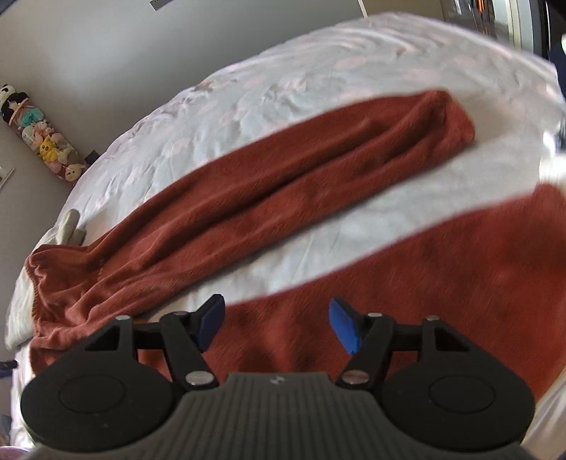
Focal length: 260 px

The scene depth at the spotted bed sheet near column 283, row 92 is 525 millimetres.
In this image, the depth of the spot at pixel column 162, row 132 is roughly 729 millimetres.
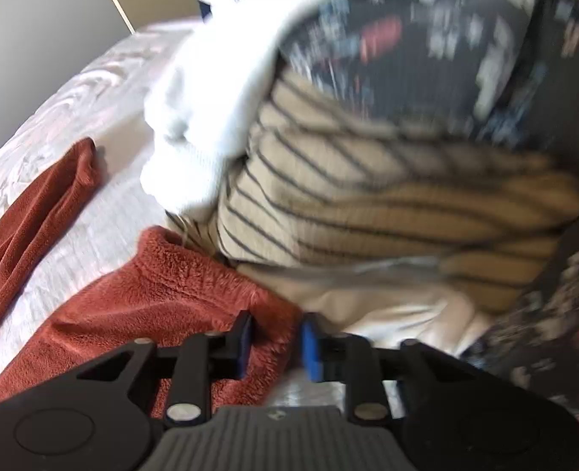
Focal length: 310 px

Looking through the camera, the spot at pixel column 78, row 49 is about 1264 millimetres away.
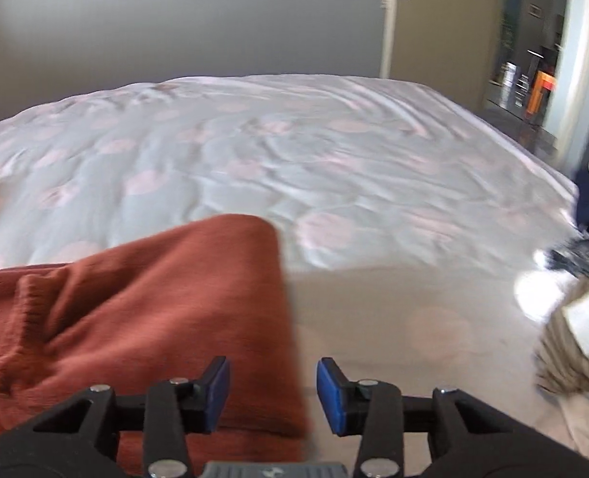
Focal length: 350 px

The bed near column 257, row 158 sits 573 millimetres from the camera.
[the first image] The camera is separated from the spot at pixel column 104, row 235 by 444 millimetres.
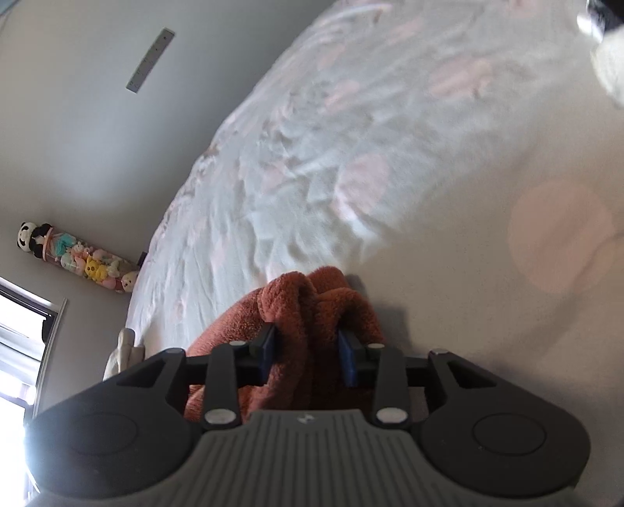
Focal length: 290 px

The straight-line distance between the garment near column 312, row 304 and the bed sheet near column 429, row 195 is 129 millimetres.
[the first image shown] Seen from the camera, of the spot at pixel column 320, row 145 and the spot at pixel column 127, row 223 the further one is the spot at pixel column 127, row 223.
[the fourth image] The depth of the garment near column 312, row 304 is 132 millimetres.
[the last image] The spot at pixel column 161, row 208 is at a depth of 1867 millimetres.
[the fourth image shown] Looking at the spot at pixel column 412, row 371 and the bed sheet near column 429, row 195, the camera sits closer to the spot at pixel column 412, row 371.
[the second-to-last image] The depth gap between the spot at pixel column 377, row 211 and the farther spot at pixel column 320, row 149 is 141 millimetres.
